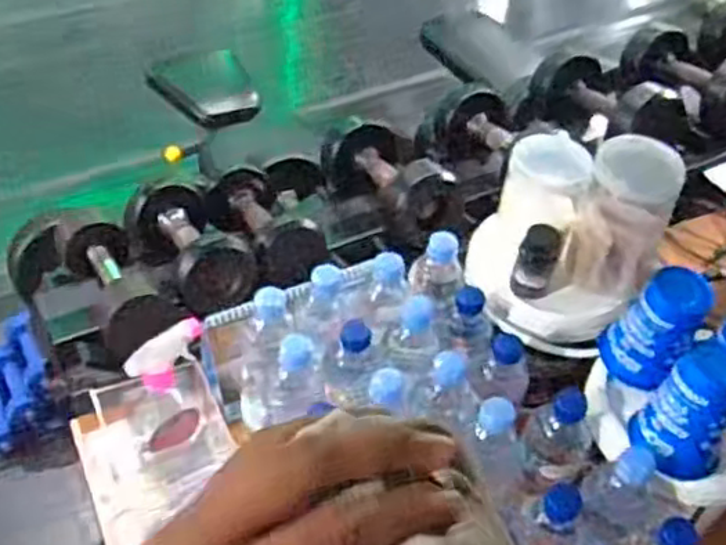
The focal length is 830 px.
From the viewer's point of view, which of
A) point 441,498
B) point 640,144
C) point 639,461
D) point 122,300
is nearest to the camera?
point 441,498

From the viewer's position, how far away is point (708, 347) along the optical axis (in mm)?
781

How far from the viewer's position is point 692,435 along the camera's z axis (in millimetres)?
767

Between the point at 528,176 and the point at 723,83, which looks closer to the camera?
the point at 528,176

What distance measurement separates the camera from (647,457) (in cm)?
77.3

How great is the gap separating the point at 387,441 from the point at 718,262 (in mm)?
1260

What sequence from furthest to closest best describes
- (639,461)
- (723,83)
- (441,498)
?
(723,83) → (639,461) → (441,498)

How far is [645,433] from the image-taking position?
0.806 metres

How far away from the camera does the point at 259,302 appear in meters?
0.879

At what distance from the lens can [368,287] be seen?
926 mm

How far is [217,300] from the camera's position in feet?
3.457

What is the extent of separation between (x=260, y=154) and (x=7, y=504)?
121.0cm

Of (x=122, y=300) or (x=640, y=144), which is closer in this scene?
(x=640, y=144)

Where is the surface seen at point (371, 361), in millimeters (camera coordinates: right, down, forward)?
(9, 96, 891)

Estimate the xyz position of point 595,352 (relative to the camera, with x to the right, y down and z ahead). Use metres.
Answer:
(0.261, 0.089, 0.935)

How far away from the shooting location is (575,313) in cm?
95.1

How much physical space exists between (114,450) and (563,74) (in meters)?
1.055

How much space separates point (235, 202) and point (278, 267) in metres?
0.166

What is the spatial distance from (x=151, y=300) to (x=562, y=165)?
510 millimetres

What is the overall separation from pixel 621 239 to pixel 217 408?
53.9 centimetres

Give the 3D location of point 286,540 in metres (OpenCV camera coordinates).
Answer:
(-0.024, 0.083, 0.258)

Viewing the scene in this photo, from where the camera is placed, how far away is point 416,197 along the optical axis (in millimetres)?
1223

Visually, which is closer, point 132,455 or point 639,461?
point 639,461
